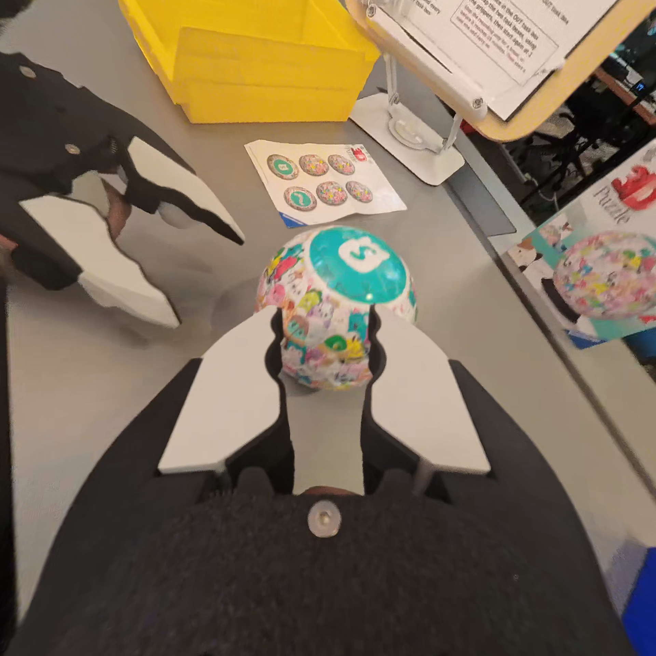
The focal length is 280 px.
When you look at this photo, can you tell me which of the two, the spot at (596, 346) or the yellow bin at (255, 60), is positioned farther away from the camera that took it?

the spot at (596, 346)

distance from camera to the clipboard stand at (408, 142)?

approximately 50.6cm

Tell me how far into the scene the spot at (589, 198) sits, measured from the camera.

approximately 36.6cm

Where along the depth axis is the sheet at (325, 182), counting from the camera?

approximately 39.6cm

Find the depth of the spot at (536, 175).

approximately 221.3cm

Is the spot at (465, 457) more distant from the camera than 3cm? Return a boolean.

true

